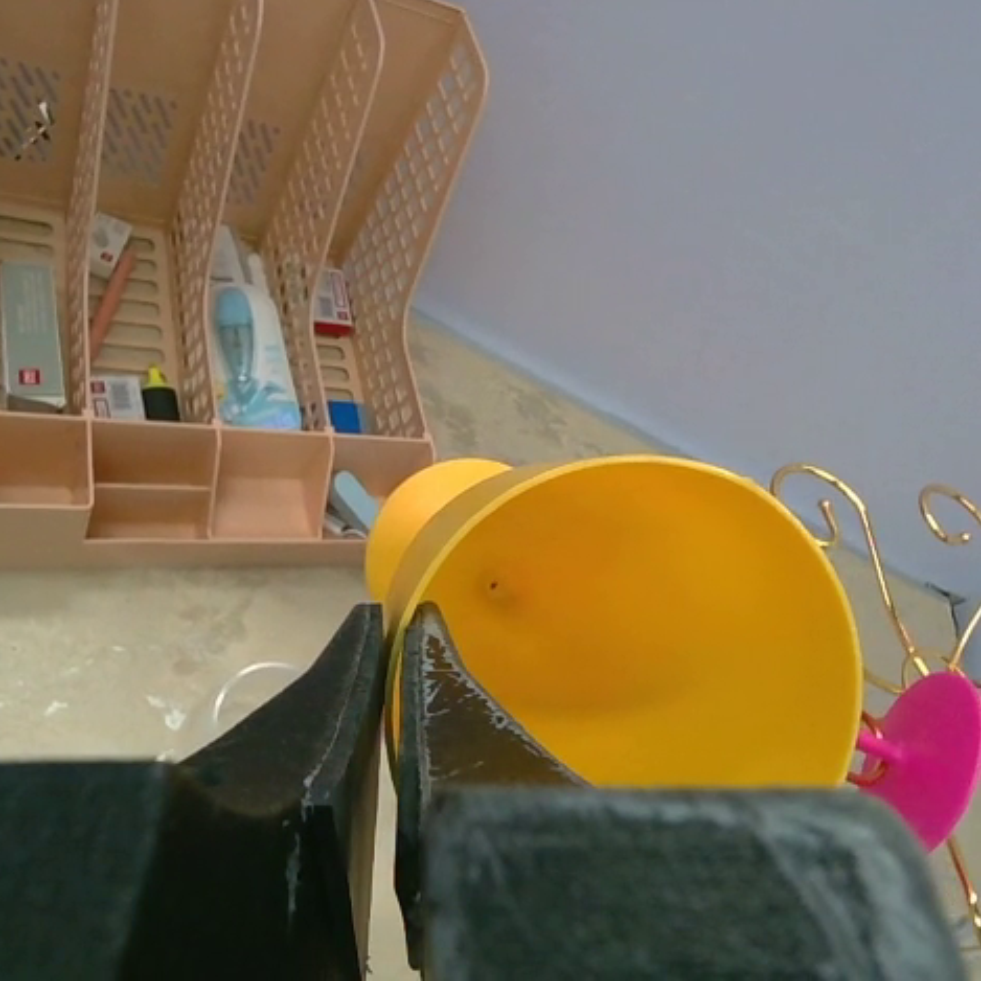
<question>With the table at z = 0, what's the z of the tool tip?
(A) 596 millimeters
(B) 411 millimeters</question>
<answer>B</answer>
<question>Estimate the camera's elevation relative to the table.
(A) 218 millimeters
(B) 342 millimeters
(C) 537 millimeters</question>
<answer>C</answer>
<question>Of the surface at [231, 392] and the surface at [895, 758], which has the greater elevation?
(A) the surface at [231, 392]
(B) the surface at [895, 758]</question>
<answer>B</answer>
